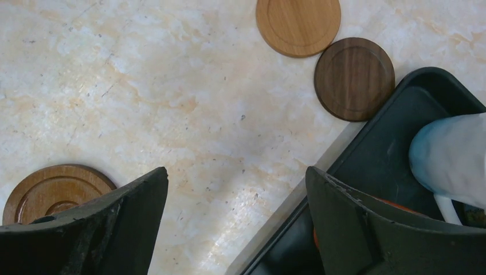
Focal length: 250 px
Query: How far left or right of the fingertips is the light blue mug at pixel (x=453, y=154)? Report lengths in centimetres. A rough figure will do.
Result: 19cm to the right or so.
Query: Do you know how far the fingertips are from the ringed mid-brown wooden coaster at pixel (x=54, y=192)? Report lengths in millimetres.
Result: 202mm in a straight line.
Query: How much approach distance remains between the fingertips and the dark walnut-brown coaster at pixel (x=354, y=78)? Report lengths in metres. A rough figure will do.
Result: The dark walnut-brown coaster at pixel (x=354, y=78) is 0.14m ahead.
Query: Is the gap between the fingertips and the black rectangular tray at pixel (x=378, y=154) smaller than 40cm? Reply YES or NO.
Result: YES
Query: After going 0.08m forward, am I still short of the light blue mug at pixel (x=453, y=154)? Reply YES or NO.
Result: NO
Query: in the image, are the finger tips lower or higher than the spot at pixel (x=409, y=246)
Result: In the image, the finger tips appear higher than the spot at pixel (x=409, y=246).
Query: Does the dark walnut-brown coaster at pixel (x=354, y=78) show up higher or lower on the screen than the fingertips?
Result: In the picture, the dark walnut-brown coaster at pixel (x=354, y=78) appears higher than the fingertips.
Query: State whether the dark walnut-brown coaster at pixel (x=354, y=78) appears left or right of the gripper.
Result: Looks like right.
